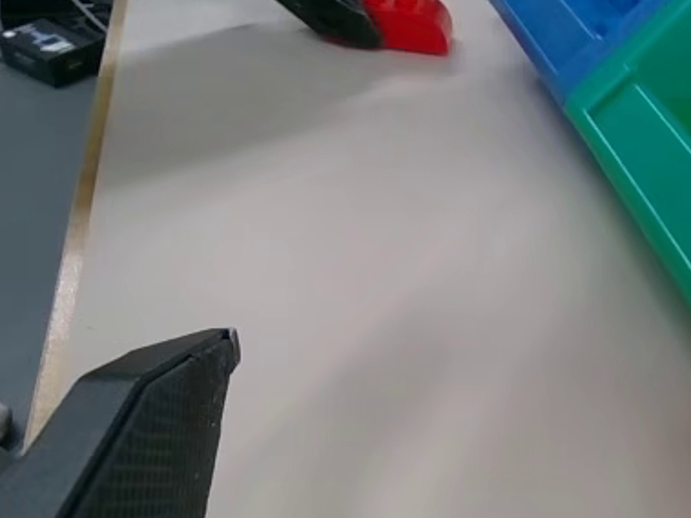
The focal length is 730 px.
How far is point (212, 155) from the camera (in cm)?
26.9
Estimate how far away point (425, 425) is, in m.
0.190
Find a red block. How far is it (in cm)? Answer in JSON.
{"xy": [412, 19], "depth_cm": 33.8}
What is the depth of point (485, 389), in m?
0.201
